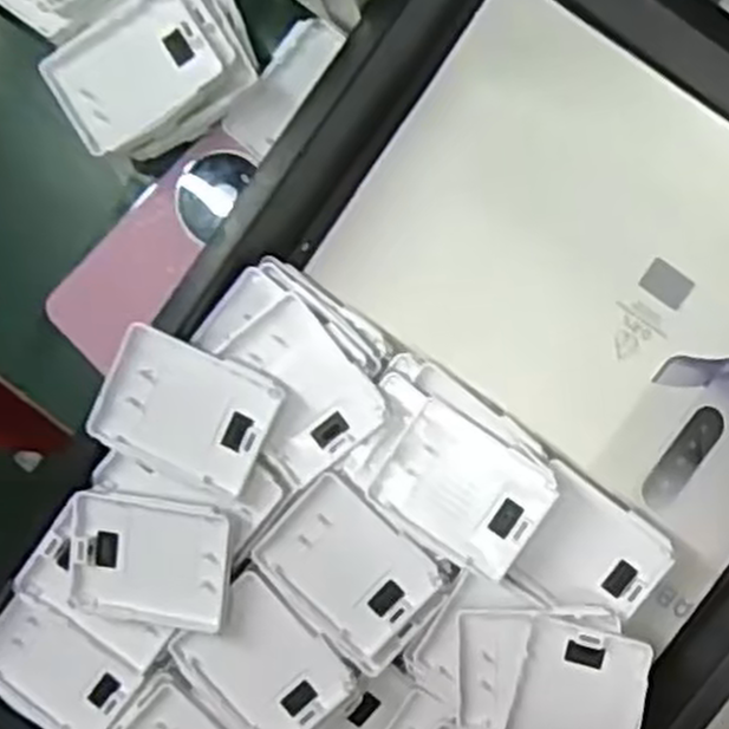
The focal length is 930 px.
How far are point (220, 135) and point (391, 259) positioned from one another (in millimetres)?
121

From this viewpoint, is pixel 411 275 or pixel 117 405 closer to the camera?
pixel 117 405

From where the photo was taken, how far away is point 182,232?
22.57 inches

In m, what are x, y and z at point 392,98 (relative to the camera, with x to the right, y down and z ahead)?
(0.018, -0.151, 0.549)

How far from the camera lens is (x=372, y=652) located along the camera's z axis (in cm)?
50.4

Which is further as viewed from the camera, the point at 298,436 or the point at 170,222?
the point at 170,222

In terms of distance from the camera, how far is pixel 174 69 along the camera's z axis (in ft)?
1.79

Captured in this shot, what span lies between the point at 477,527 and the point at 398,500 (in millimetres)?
46

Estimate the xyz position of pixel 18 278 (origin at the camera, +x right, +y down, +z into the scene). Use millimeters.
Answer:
(-223, -54, 644)

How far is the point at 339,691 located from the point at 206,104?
333mm

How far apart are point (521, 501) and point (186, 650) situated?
206mm

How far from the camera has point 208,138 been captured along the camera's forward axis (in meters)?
0.56

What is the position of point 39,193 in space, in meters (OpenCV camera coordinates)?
(-0.219, -0.115, 0.677)

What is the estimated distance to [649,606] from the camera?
52.8 centimetres

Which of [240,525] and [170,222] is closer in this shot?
[240,525]

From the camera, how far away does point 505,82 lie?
55.4cm

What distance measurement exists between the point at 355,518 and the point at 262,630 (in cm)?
8.3

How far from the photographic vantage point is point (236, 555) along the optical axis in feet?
1.68

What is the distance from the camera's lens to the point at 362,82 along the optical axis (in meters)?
0.53

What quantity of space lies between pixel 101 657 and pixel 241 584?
9.7 cm

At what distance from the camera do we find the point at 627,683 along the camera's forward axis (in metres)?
0.46
